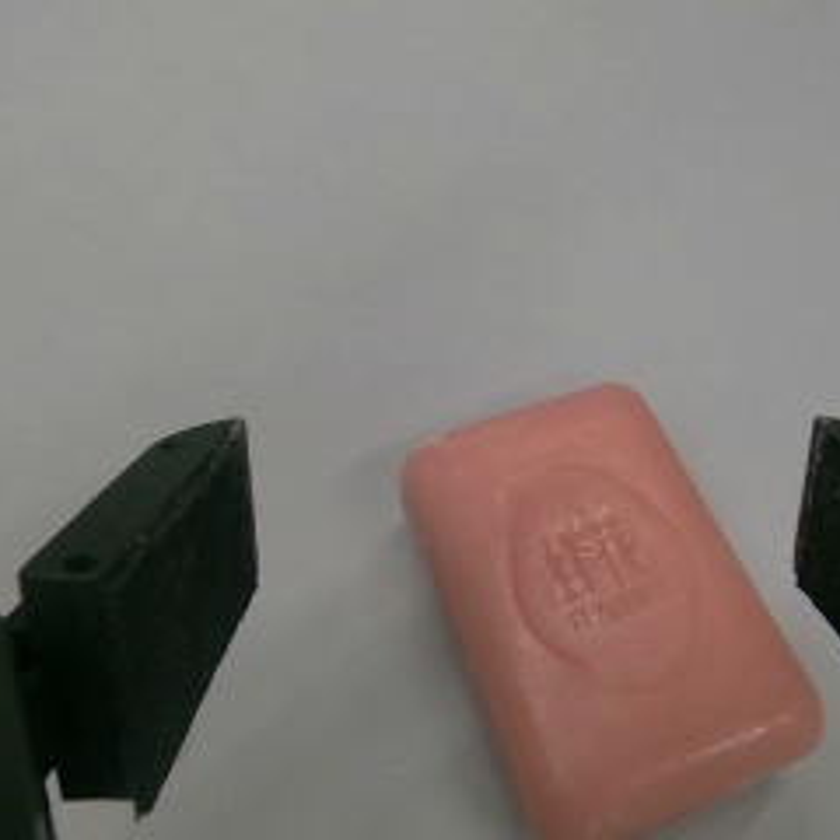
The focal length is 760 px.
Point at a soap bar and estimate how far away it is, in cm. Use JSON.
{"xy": [645, 691], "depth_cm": 12.6}
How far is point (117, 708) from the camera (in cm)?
6.7
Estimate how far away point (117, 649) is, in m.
0.066
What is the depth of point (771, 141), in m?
0.237
